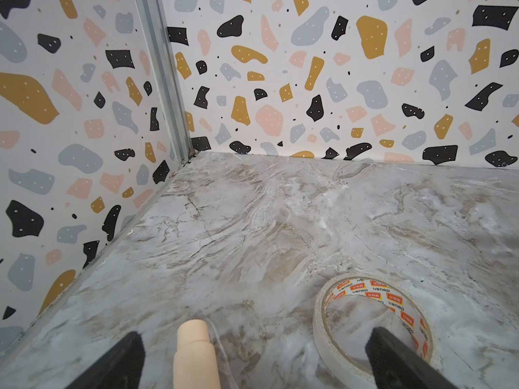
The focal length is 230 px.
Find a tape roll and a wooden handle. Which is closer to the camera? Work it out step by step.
Tape roll: at (363, 287), depth ≈ 22.3 cm
Wooden handle: at (196, 357), depth ≈ 17.0 cm
Compare the depths: 17.0 < 22.3
Closer: wooden handle
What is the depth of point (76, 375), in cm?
18.9
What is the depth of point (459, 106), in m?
0.40
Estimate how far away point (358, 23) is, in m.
0.36
